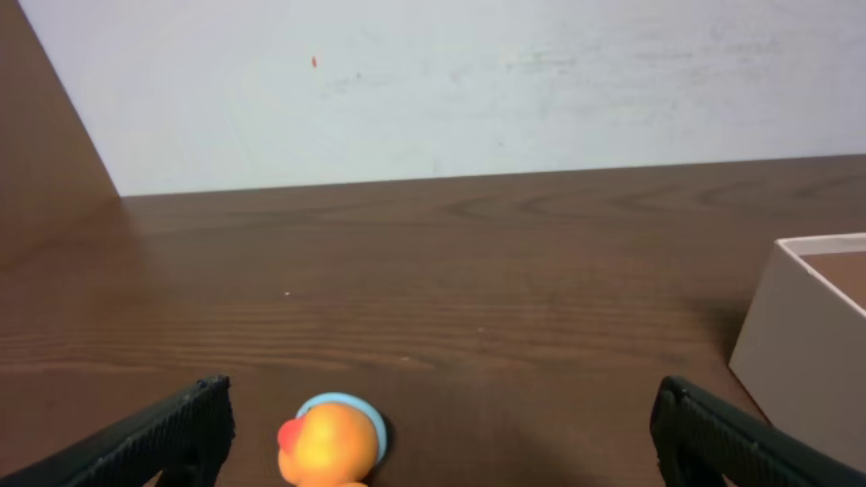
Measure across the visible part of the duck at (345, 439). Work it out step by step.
True size ~ 6.0 cm
Endpoints: (278, 439), (387, 439)
Size in the image = 387 - 278 = 109 px
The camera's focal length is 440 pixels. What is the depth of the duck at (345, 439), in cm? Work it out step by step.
Distance from the camera = focal length * true size / size in the image = 440 * 6.0 / 109 = 24.2 cm
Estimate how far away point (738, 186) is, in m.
0.52
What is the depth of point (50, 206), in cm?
56.2
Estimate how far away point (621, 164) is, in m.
0.58
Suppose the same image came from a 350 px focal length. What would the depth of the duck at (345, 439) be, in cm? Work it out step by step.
Distance from the camera = focal length * true size / size in the image = 350 * 6.0 / 109 = 19.3 cm
